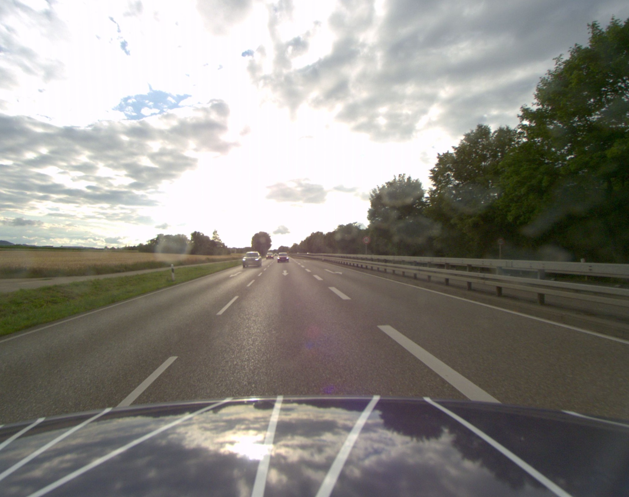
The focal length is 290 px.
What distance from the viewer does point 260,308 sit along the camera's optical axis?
8339 mm

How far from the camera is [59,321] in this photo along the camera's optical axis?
6.73 m

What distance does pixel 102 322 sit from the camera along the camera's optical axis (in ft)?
21.6

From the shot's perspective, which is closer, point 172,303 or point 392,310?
point 392,310

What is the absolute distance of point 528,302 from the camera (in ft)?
29.0

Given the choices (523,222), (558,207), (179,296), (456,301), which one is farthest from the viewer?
(523,222)

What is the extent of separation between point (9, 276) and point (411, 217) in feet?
129

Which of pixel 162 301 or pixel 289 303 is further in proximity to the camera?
pixel 162 301

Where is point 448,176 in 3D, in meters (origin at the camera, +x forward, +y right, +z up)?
(29.41, 12.53, 6.86)

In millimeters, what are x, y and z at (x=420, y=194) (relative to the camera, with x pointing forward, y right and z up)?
(39323, 13330, 6896)

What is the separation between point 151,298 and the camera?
10277mm

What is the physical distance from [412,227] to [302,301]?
3495cm

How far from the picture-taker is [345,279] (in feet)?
53.5

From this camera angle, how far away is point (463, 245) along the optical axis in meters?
31.0

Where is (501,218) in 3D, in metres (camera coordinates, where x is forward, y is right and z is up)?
(23.47, 13.79, 2.24)

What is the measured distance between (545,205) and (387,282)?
10674 millimetres

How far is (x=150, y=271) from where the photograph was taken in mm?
25725

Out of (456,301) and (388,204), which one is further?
(388,204)

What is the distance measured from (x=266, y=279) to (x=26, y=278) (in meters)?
15.0

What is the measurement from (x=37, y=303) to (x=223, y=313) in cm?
837

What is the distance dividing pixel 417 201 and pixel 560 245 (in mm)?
21027

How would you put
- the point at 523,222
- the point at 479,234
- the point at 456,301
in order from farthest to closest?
the point at 479,234 > the point at 523,222 > the point at 456,301

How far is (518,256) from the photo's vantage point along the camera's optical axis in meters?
24.4
